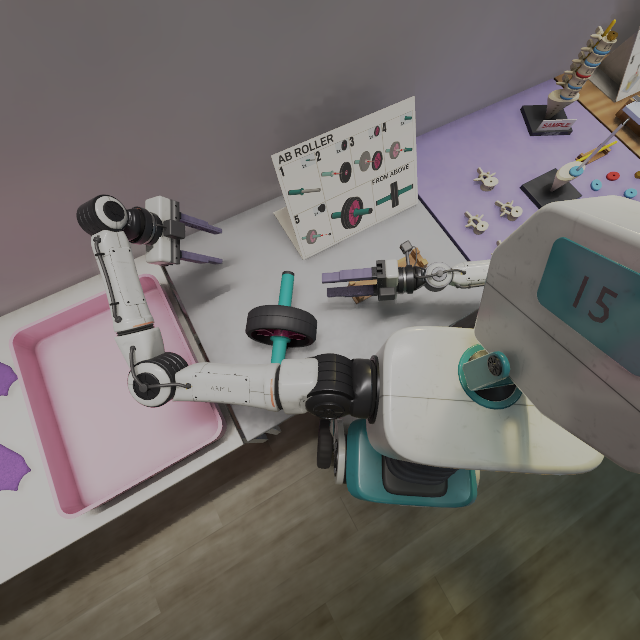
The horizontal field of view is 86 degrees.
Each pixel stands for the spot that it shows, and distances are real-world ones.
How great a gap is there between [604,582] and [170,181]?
223.4 cm

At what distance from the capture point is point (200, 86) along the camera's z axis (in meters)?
0.690

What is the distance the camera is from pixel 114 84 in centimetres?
61.2

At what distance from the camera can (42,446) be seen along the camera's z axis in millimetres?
755

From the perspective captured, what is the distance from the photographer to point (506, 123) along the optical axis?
123.5 centimetres

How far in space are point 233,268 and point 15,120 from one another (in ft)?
1.744

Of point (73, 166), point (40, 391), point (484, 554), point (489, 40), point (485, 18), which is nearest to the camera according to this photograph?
point (73, 166)

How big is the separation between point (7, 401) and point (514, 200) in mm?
1560

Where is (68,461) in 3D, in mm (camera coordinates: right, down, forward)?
(-593, 334, 809)

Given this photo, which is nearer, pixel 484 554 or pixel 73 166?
pixel 73 166

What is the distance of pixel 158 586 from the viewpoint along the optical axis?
4.595 feet

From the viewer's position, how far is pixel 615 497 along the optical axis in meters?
1.571

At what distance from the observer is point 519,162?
3.859 ft

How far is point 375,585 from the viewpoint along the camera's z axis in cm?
142.7

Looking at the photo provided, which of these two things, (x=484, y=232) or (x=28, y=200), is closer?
(x=28, y=200)

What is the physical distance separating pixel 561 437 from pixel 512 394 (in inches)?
3.39

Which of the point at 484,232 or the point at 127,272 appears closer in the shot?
the point at 127,272

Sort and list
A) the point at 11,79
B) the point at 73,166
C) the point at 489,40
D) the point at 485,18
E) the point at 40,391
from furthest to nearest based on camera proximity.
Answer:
the point at 489,40, the point at 485,18, the point at 40,391, the point at 73,166, the point at 11,79

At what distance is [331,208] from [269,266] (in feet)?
0.798

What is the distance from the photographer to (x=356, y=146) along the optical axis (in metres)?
0.897

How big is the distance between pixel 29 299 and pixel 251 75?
32.49 inches

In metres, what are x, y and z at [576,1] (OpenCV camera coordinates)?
(0.774, -0.961, 1.035)

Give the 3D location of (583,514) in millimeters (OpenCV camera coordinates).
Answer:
(1185, 875, 1543)
